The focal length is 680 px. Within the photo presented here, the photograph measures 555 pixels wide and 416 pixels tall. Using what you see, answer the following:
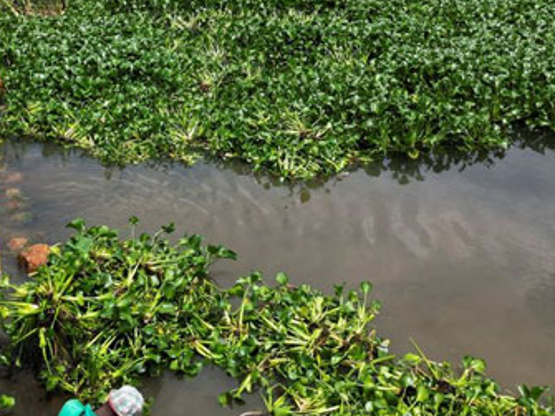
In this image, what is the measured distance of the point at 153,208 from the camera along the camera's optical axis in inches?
336

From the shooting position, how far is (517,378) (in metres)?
6.12

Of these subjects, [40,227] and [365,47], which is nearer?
[40,227]

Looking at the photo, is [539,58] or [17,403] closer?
[17,403]

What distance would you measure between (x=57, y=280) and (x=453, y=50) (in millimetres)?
8844

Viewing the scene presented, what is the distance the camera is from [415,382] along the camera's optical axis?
17.9ft

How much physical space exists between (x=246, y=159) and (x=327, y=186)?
49.3 inches

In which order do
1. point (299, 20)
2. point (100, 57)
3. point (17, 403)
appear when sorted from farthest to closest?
point (299, 20), point (100, 57), point (17, 403)

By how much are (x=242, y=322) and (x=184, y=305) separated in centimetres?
57

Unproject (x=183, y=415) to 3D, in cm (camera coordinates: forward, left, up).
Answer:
(551, 78, -170)

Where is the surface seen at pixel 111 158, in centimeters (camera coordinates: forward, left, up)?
(954, 239, 71)

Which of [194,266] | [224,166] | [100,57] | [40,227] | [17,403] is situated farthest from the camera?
[100,57]

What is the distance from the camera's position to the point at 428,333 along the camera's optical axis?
6579mm

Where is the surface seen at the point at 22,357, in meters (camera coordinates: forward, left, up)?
(5.76, 2.24, -1.31)

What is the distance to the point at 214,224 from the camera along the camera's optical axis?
822 centimetres

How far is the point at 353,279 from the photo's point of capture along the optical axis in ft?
24.0

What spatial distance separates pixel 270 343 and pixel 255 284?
85 cm

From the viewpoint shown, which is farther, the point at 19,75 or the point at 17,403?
the point at 19,75

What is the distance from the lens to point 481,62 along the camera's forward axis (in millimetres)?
11736

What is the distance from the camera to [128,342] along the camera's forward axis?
588cm

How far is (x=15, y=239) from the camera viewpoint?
7.54 m

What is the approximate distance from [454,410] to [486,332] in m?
1.46

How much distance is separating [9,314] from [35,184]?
3.84 metres
